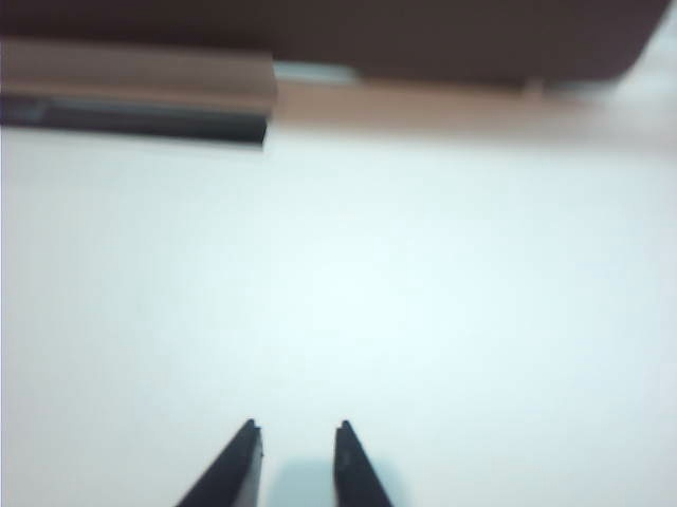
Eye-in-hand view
point 517,100 distance from lens	61.8 centimetres.
more remote of point 116,79 and point 598,321	Point 116,79.
point 496,329 range from camera	41.5 centimetres.
estimated depth of point 581,334	41.2 centimetres.
spatial distance point 287,313 to point 496,329	18.3 centimetres.
point-to-point distance point 116,79–point 581,334	60.2 centimetres.
